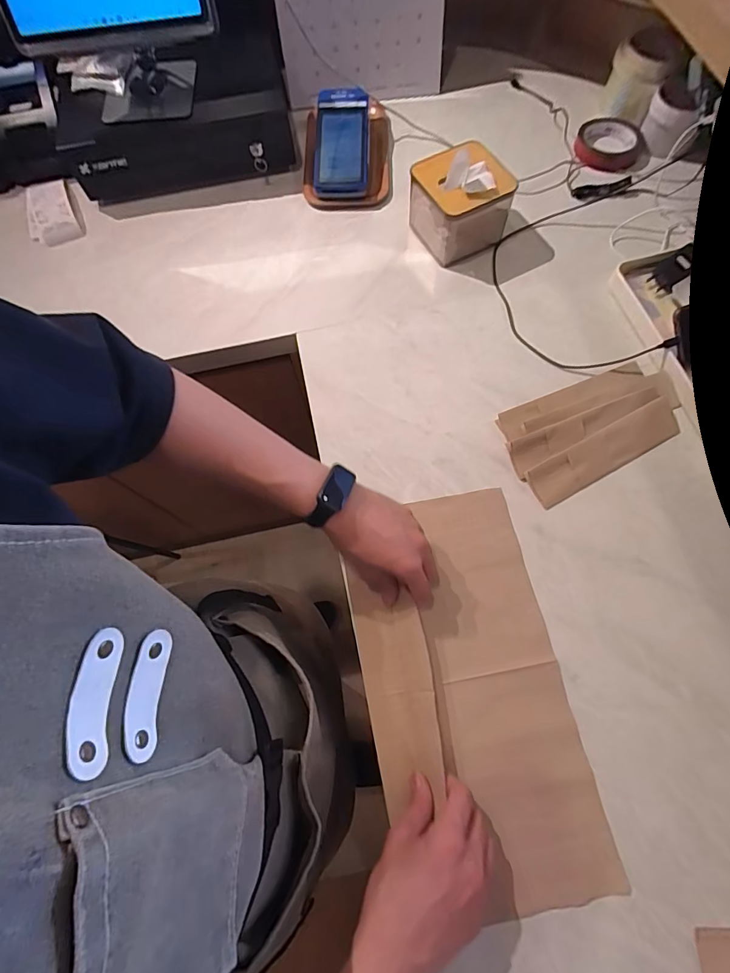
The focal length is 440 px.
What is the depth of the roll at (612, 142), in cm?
70.5
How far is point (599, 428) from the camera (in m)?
0.53
